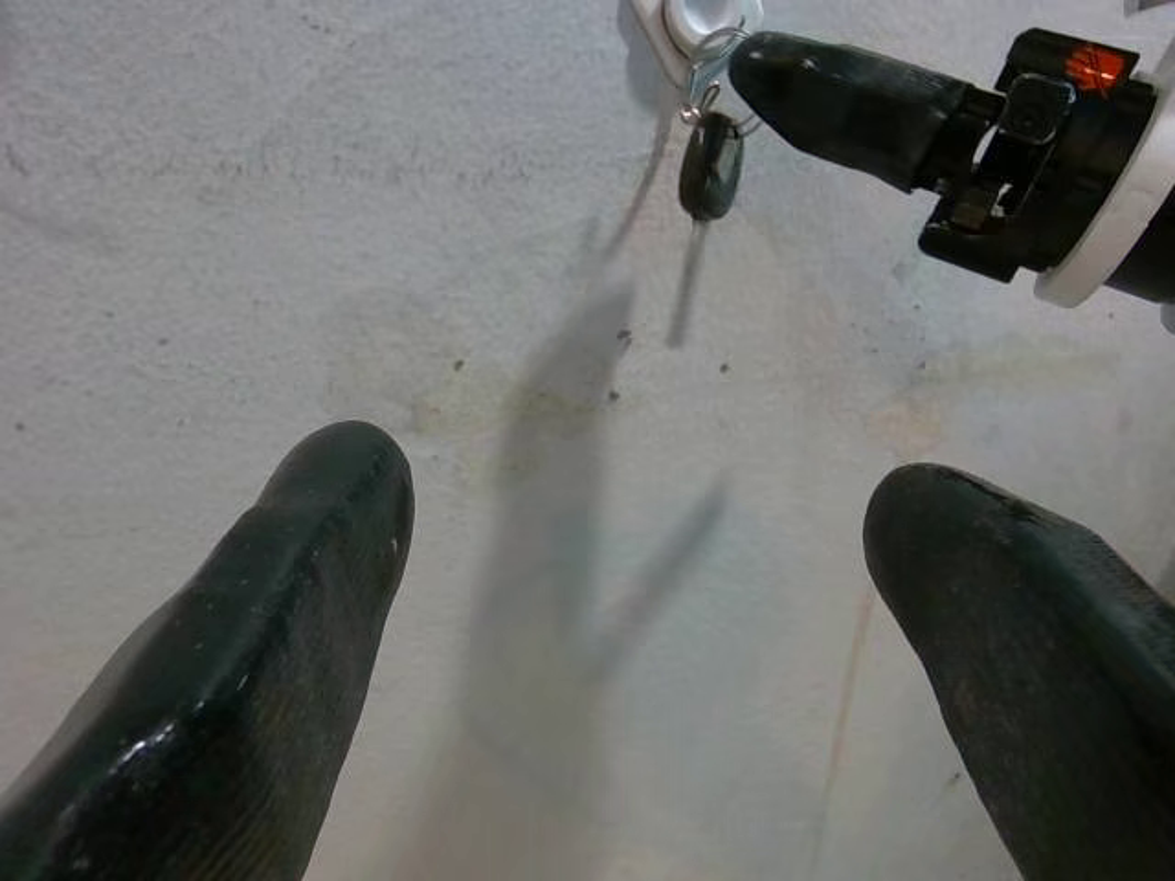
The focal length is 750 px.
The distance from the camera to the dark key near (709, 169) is 25.9 cm.
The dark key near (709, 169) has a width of 2.1 cm.
